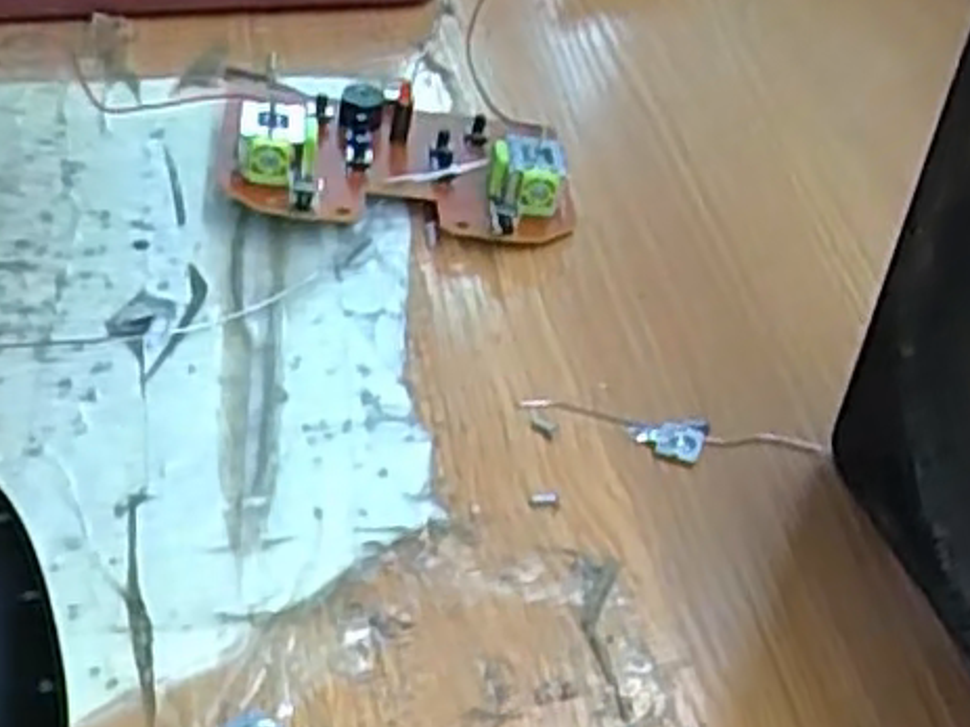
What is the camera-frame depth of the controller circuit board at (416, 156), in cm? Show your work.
Edge pixels: (220, 136), (568, 181)
Physical size across the line of sight ≈ 9.0 cm
Apparent size = √((568 - 220)² + (181 - 136)²) = 351 px
Focal length ≈ 1210 px
Distance = focal length · physical size / apparent size = 1210 · 9.0 / 351 = 31.0 cm
